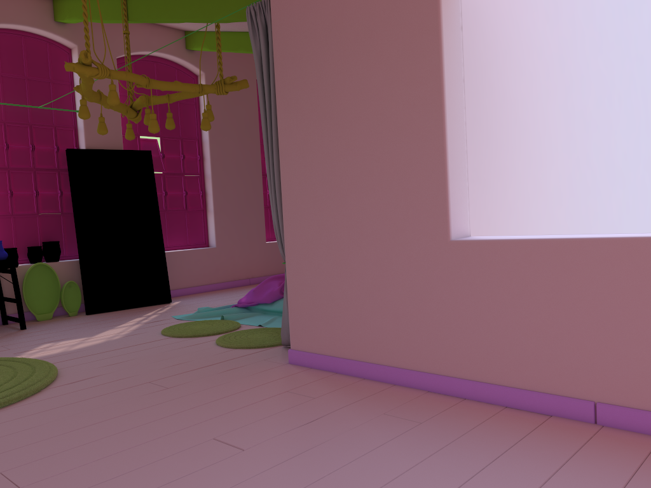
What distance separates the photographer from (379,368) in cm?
370

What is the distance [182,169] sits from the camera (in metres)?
9.03

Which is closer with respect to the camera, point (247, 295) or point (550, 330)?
point (550, 330)

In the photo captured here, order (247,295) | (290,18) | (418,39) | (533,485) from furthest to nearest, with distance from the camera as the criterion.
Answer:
(247,295) → (290,18) → (418,39) → (533,485)

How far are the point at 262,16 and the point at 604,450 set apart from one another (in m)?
3.66

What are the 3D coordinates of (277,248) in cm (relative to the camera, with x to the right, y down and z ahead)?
(-87, -3, 1026)

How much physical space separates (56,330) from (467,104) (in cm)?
512

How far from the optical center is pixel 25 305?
711 cm

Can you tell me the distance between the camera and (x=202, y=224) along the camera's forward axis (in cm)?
933

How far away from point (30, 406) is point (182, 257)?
5.30 metres

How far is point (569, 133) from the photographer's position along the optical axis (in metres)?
4.91

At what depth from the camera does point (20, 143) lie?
7273mm

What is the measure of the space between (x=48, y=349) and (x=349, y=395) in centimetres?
331

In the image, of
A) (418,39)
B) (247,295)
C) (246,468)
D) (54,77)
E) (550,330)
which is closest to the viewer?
(246,468)

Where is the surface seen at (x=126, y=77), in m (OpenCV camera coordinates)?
(-1.71, -1.49, 4.85)

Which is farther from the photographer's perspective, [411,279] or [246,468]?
[411,279]

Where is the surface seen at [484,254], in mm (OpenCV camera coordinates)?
(888, 22, 3145)

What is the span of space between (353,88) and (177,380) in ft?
7.75

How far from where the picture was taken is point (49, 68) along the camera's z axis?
24.7ft

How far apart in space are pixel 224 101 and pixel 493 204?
6.58m

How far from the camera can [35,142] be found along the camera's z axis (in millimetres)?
7405

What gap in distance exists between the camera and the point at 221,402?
136 inches

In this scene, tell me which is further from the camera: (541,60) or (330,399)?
(541,60)
